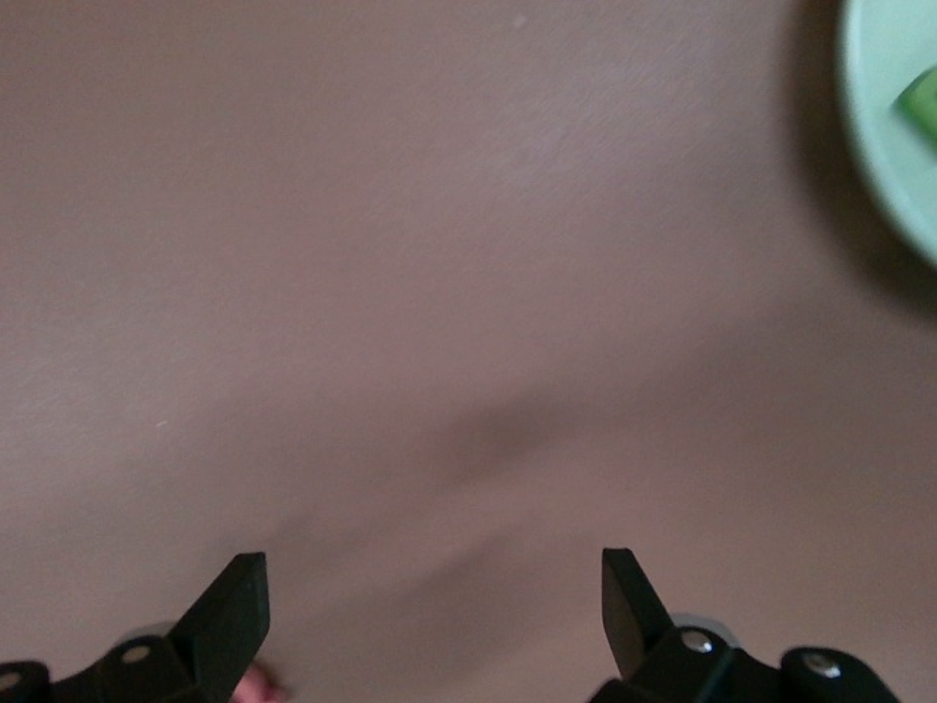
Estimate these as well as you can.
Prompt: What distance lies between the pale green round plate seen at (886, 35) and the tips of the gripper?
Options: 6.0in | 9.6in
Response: 9.6in

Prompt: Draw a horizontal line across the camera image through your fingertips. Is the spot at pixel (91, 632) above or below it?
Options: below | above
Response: below

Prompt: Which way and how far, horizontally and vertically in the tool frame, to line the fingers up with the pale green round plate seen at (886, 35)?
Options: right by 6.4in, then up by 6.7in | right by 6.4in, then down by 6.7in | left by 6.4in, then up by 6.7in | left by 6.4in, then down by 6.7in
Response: right by 6.4in, then up by 6.7in

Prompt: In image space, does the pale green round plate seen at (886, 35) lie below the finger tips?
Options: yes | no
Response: no

